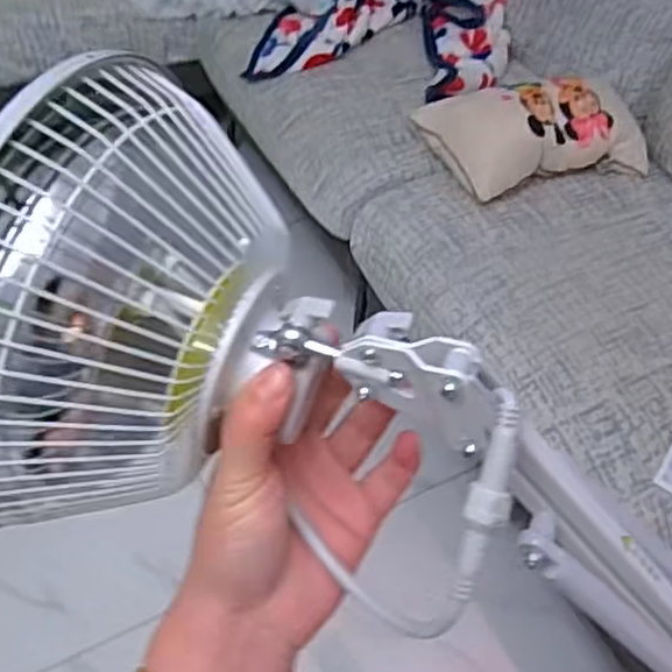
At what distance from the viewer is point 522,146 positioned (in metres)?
1.337

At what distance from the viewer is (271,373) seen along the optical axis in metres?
0.288

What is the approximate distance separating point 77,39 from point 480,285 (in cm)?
105.6

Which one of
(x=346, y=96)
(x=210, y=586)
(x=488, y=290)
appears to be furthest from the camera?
(x=346, y=96)

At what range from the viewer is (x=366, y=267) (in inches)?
54.96

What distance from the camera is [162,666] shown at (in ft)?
0.983

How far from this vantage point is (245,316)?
29.2 cm

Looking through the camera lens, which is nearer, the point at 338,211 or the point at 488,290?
the point at 488,290

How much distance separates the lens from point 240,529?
293 mm

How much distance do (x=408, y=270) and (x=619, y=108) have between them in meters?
0.539

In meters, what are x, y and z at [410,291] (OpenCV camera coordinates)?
(0.124, -0.074, 1.313)

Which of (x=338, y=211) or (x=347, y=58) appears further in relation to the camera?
(x=347, y=58)

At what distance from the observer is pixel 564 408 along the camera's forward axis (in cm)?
113.2

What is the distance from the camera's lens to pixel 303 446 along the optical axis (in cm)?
33.9

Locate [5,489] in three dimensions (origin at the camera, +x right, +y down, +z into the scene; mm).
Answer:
(-121, 56, 291)

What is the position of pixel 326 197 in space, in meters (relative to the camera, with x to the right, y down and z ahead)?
(-0.017, -0.261, 1.484)

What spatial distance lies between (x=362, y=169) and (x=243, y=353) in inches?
46.35

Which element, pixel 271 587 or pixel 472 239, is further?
pixel 472 239

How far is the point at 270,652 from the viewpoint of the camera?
0.302m

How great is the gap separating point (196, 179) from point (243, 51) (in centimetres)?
145.5

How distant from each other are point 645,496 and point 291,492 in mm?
857

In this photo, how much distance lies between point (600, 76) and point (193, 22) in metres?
0.895

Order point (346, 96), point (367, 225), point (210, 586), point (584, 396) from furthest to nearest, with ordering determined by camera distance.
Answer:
point (346, 96) → point (367, 225) → point (584, 396) → point (210, 586)
